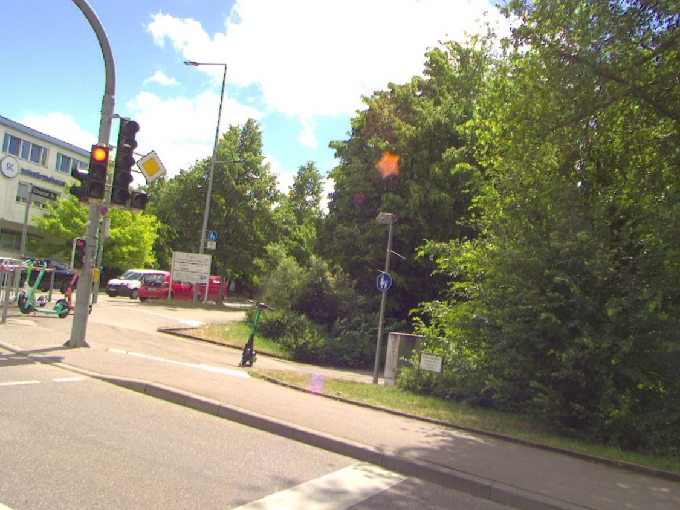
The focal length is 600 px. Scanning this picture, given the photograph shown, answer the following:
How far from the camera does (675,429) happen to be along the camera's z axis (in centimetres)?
742

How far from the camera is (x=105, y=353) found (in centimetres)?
906

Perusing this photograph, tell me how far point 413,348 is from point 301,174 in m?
22.7

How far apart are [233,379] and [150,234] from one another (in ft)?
128

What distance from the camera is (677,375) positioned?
750cm

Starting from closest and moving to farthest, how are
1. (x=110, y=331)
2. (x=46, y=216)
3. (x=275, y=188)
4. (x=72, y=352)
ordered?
1. (x=72, y=352)
2. (x=110, y=331)
3. (x=275, y=188)
4. (x=46, y=216)

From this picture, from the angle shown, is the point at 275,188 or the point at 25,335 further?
the point at 275,188

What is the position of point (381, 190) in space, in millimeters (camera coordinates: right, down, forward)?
(1661, -2465, 24119)

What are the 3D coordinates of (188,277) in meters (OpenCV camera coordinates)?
(-6.31, 0.92, 24.71)

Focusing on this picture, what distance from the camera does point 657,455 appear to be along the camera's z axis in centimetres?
760

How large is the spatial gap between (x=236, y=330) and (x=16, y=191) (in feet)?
104

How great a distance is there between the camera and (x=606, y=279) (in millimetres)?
7669

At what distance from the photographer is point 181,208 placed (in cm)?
2623

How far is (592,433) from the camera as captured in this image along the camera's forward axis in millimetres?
7958

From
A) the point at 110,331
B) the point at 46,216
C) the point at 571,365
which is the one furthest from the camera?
the point at 46,216

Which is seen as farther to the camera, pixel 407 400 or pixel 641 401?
pixel 407 400

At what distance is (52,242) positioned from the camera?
47.0 metres

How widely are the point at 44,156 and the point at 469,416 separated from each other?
44.8m

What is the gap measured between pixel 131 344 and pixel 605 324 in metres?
8.26

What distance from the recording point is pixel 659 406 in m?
7.94

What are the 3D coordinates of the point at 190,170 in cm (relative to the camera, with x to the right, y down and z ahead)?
(-665, -359, 2655)

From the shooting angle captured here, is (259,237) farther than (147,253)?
No

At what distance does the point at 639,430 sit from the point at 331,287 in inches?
532
